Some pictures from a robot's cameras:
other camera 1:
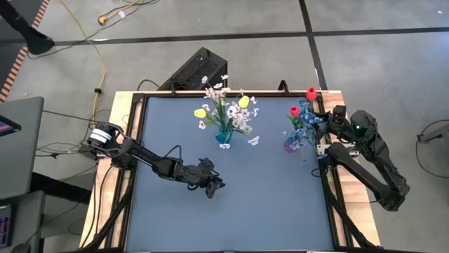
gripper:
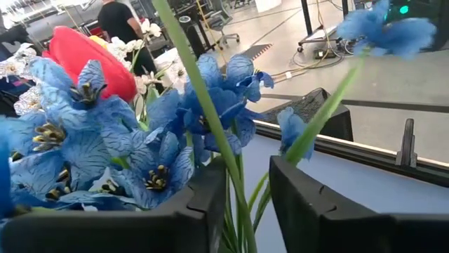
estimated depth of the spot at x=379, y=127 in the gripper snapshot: 1.50 m
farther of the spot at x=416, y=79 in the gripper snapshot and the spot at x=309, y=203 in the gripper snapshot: the spot at x=416, y=79 in the gripper snapshot
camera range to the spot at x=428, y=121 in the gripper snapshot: 1.38 m
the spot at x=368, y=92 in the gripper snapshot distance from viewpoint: 1.85 m
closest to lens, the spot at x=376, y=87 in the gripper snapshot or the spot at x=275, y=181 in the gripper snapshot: the spot at x=275, y=181 in the gripper snapshot
